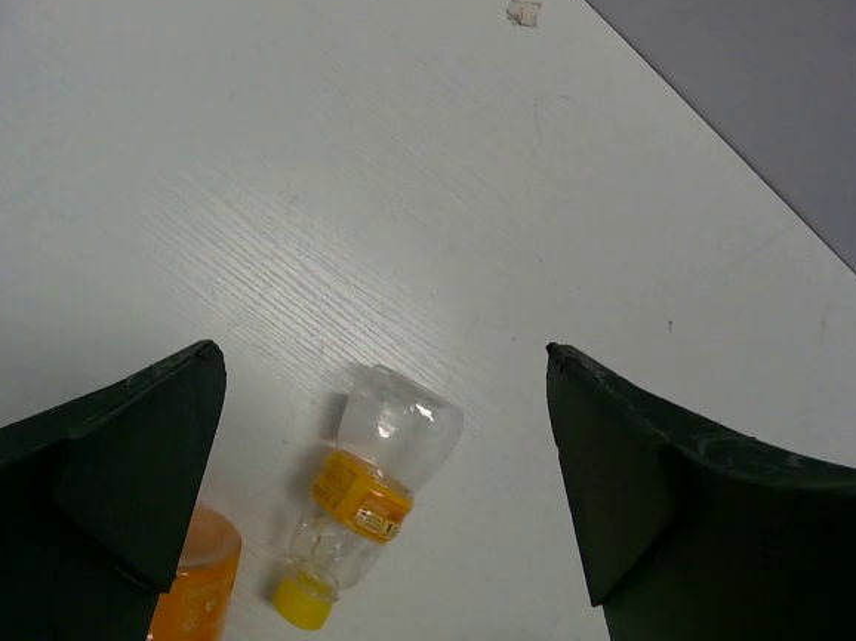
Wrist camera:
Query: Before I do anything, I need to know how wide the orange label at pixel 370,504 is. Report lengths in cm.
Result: 3.2
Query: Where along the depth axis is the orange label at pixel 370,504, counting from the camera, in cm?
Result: 30.8
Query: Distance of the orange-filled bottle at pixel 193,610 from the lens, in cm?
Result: 26.2
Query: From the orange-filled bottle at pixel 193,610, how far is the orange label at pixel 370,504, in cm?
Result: 9.6
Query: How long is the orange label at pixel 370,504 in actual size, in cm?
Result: 5.2
